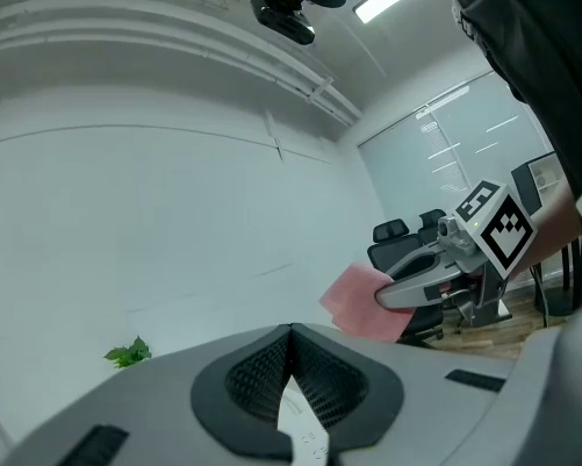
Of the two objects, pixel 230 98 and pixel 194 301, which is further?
pixel 230 98

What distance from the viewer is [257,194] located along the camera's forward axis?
1.218 m

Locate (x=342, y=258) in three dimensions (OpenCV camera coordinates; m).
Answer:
(0.488, 0.241, 1.628)

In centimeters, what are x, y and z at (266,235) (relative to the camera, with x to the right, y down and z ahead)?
(-16.4, 1.5, 116.8)

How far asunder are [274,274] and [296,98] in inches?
94.75

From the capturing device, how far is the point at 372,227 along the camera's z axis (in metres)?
2.196

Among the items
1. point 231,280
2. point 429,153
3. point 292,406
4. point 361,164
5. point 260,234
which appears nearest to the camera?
point 292,406

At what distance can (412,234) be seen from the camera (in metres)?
1.437

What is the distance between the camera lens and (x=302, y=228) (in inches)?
55.33

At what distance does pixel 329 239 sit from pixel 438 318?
3.513 ft

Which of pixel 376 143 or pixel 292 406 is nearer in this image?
pixel 292 406

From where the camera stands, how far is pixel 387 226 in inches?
62.77

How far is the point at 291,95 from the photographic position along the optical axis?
2.066 m

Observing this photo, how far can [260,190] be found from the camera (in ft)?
4.109

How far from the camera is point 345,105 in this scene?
70.92 inches

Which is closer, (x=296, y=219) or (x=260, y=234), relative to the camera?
(x=260, y=234)

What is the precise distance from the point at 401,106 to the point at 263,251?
233.6 centimetres

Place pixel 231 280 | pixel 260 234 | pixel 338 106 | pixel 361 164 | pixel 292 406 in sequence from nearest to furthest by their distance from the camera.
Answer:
1. pixel 292 406
2. pixel 231 280
3. pixel 260 234
4. pixel 338 106
5. pixel 361 164

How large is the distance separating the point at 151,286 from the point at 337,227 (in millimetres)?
1567

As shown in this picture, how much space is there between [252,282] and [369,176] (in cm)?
201.1

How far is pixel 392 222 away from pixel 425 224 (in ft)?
1.499

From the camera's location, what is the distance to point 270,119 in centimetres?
155.8

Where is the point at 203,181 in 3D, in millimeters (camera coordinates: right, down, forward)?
(-529, -318, 986)
